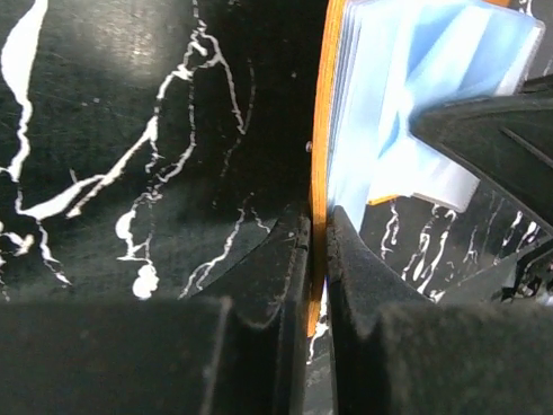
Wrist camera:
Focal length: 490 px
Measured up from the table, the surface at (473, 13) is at 0.022 meters.
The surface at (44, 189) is 0.000 meters above the table.
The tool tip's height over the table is 0.036 meters.
